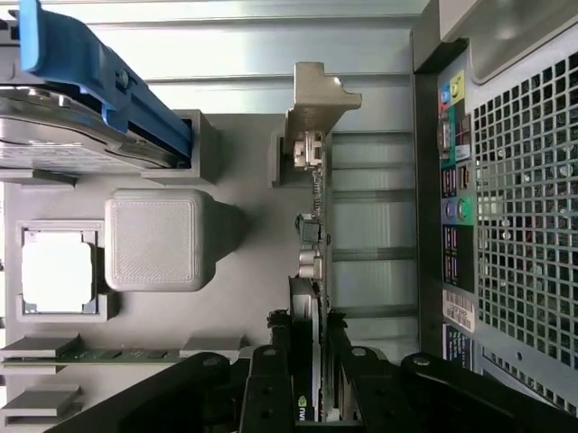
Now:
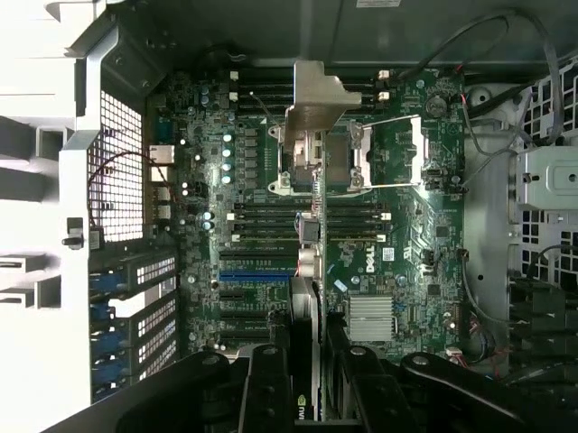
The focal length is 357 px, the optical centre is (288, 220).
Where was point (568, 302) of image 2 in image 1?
out of view
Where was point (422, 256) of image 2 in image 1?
out of view
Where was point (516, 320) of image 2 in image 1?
out of view
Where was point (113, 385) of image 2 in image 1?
out of view
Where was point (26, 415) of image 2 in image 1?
out of view
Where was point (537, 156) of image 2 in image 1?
out of view
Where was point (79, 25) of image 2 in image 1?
out of view
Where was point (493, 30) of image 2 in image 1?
out of view
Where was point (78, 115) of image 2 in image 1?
out of view
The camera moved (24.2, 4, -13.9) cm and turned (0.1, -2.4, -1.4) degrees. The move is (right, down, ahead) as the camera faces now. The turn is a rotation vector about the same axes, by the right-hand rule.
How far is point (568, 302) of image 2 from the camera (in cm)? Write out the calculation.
Same point in image 1: out of view, so can't triangulate
Depth ≈ 27.9 cm
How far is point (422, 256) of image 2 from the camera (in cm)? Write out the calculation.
Same point in image 1: out of view, so can't triangulate
Depth ≈ 35.3 cm
